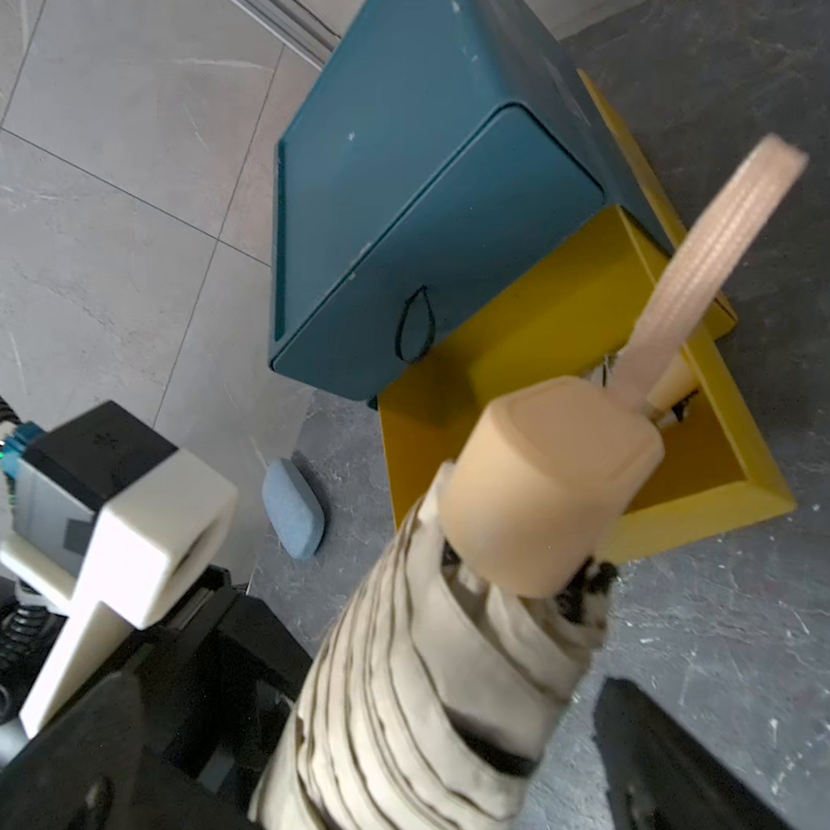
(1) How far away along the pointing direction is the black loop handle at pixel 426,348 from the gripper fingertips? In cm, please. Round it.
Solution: 18
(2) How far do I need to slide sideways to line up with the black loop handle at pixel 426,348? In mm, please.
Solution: right: 23
